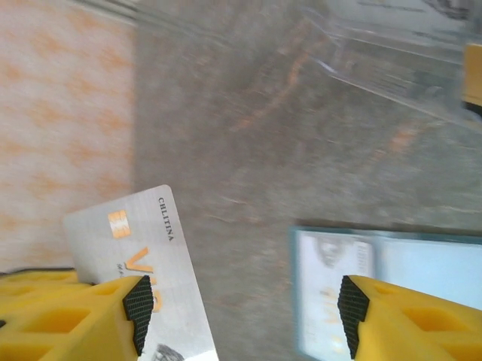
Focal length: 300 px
Operator: left shift needed to align gripper with the silver card at (x=140, y=251)? Format: JSON
Robot: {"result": true}
Operator: If we only count the gripper's forward direction, how far is the silver card at (x=140, y=251) from the fingertips? [centimeters] Format: JSON
Robot: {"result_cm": 2.8}
